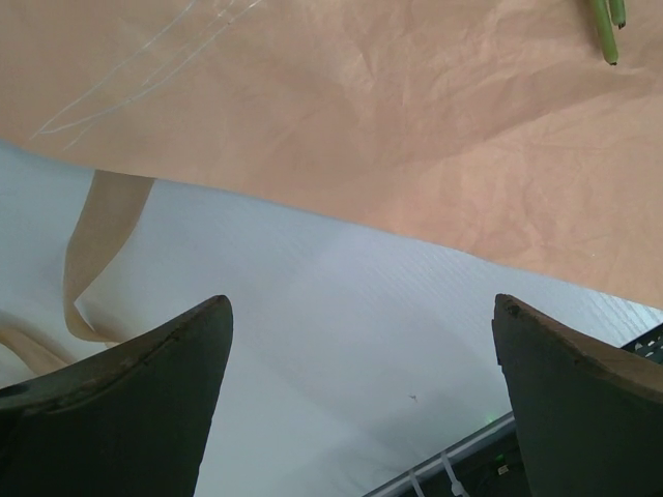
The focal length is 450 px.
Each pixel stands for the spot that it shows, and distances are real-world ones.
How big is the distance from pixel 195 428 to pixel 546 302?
19.0 centimetres

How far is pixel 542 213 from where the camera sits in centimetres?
20.9

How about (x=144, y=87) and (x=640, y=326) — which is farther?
(x=640, y=326)

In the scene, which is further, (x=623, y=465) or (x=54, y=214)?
(x=54, y=214)

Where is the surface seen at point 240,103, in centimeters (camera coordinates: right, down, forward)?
(-3.9, -6.4, 20.0)

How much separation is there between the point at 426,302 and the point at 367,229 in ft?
0.18

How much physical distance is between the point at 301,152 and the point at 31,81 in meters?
0.12

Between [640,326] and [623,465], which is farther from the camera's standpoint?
[640,326]

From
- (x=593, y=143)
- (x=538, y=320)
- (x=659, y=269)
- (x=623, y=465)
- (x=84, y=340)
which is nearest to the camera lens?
(x=623, y=465)

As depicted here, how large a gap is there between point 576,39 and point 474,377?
0.18 m

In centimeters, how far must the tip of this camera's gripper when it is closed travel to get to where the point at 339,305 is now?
9.6

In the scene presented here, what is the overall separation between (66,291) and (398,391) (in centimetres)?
19.7

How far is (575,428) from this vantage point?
8.7 cm

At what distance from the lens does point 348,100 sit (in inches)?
7.66

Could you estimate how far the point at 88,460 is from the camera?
0.248 feet

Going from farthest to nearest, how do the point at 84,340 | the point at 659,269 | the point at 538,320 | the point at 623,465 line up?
the point at 84,340 → the point at 659,269 → the point at 538,320 → the point at 623,465

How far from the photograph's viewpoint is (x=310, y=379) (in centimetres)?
27.0

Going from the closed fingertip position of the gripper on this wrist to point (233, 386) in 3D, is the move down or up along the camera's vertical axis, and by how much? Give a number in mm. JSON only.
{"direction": "down", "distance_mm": 67}

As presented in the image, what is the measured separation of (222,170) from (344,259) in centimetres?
7.4

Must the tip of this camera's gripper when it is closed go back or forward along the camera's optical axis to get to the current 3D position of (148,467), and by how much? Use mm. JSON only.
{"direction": "back", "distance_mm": 54}

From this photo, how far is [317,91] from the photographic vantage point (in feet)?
0.64

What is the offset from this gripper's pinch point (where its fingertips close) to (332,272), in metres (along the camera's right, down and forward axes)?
(-0.009, -0.006, 0.087)

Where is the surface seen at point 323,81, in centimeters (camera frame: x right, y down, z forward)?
(-0.3, -7.2, 19.2)

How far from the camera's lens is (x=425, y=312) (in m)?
0.24

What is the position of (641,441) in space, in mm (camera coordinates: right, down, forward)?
(49, 30, 65)

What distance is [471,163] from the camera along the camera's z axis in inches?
7.93

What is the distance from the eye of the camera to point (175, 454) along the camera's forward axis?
0.354ft
